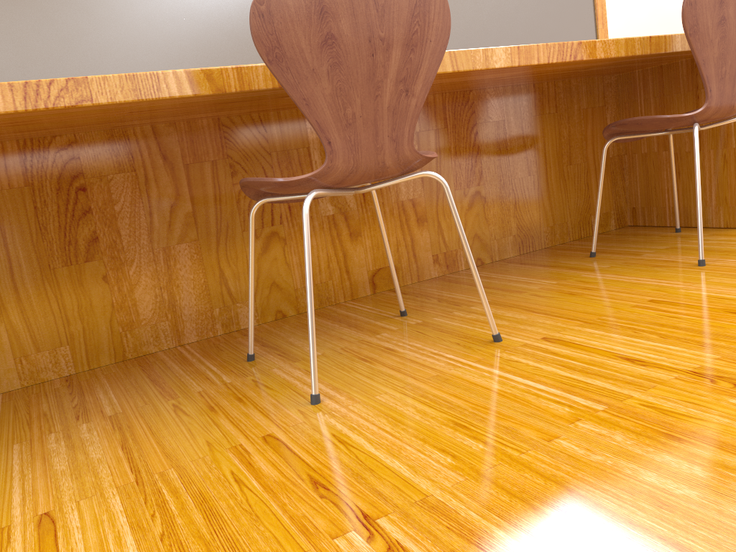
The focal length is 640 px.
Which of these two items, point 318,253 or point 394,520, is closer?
point 394,520

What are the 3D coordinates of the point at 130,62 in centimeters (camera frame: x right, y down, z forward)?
(-59, -53, 157)

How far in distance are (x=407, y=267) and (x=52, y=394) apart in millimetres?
1027

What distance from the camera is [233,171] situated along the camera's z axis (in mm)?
1672

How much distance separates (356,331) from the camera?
1.52m

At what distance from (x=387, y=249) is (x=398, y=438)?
27.0 inches

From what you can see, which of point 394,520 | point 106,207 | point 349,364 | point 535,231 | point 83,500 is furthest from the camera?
point 535,231

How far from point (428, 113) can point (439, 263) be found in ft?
1.51

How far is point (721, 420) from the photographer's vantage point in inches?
32.6

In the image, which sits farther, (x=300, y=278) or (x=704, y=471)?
(x=300, y=278)

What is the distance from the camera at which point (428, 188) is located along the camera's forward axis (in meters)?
1.97

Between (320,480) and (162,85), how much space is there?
0.75m

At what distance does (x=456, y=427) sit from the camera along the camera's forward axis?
3.04ft

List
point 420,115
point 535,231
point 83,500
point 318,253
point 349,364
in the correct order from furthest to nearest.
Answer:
point 535,231
point 420,115
point 318,253
point 349,364
point 83,500

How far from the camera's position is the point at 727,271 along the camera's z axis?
5.08ft

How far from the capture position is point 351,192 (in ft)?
4.02

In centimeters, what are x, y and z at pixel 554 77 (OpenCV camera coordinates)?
(59, -63, 203)

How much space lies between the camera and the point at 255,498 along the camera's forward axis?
811 millimetres

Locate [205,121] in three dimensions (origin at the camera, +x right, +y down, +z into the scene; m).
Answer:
(-0.42, -0.40, 1.63)

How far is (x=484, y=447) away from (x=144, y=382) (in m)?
0.83

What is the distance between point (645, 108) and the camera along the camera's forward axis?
2.24 metres

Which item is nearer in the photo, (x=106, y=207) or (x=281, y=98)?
(x=281, y=98)

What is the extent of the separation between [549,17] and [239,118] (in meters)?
1.20
